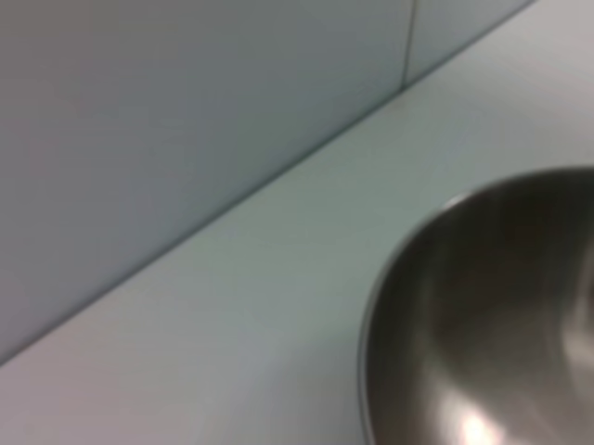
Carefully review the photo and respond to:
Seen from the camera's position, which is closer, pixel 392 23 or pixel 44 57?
pixel 44 57

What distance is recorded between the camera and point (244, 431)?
268 millimetres

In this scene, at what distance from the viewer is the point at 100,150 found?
27.4 cm

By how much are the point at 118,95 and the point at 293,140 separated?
145 mm

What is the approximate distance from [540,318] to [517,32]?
1.046ft

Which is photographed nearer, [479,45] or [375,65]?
[375,65]

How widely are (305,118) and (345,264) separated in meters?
0.108

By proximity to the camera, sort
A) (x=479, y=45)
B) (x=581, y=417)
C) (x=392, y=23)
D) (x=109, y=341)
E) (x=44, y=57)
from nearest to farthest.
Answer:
(x=44, y=57) < (x=581, y=417) < (x=109, y=341) < (x=392, y=23) < (x=479, y=45)

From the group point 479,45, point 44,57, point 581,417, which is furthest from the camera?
point 479,45

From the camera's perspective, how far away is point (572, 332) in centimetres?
28.2

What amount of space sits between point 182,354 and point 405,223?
0.156 metres

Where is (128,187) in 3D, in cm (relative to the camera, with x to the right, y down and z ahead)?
(-8.6, -2.0, 30.0)

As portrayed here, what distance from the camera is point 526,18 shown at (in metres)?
0.521

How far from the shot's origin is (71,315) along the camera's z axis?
323 mm

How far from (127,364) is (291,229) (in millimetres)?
125

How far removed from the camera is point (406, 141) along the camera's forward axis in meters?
0.409

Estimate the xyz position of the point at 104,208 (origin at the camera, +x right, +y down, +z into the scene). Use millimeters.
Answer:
(-97, -9, 296)

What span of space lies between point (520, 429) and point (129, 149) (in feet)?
0.752

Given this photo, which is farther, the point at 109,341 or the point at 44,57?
the point at 109,341

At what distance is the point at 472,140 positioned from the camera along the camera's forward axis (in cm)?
40.6

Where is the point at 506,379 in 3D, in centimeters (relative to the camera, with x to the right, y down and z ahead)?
(10.4, 7.5, 27.4)

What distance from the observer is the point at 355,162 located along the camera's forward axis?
15.58 inches

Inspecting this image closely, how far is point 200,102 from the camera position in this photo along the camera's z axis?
0.303m
